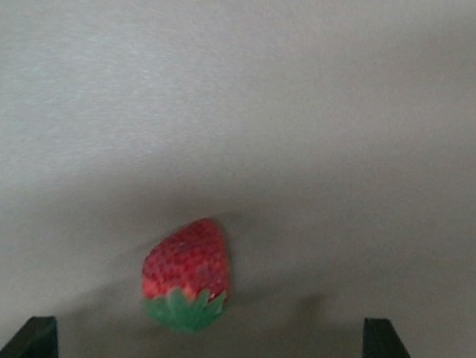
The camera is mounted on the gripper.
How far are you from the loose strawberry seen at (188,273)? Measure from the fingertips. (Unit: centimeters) 1.9
